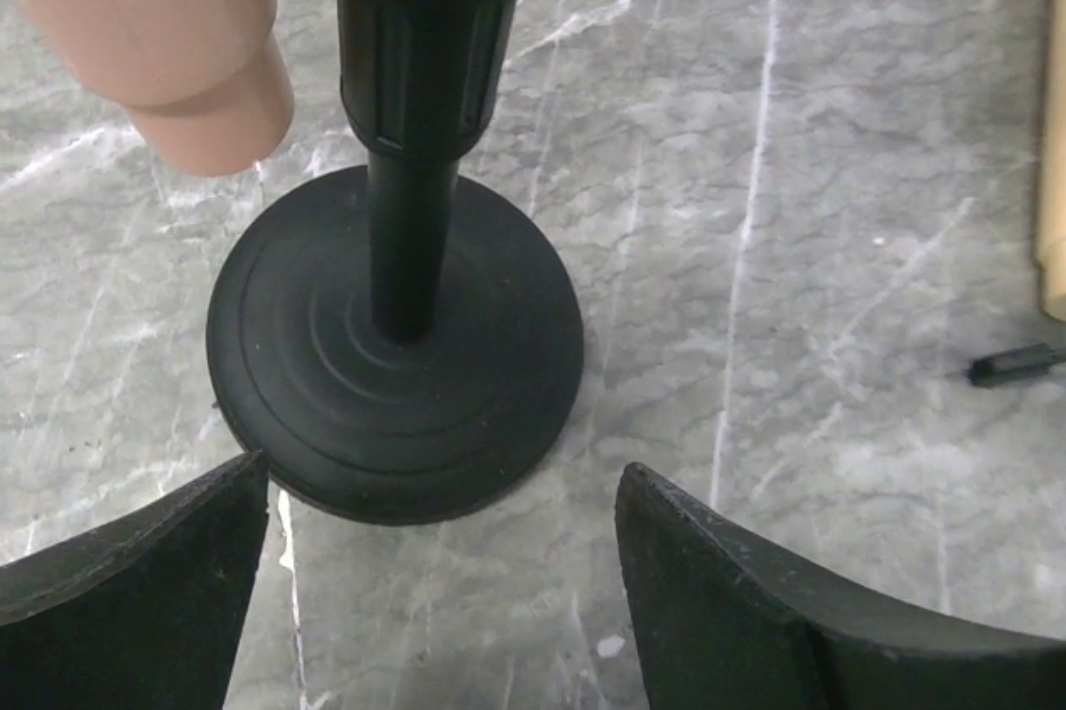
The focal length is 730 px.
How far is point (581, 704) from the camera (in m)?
0.198
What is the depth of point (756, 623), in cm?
7.8
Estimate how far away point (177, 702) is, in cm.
10.5
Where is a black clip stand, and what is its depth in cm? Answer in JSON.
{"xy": [395, 317], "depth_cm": 19.1}
